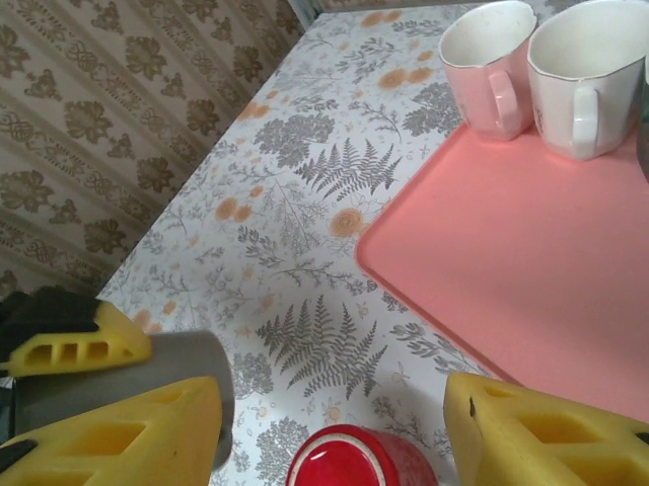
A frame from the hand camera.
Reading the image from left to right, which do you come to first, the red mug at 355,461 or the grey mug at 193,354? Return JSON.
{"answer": "the grey mug"}
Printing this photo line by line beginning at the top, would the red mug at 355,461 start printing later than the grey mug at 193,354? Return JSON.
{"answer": "yes"}
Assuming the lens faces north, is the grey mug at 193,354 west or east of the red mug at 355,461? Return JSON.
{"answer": "west"}
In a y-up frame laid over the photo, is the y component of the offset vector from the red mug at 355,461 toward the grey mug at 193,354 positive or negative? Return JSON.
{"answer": "positive"}
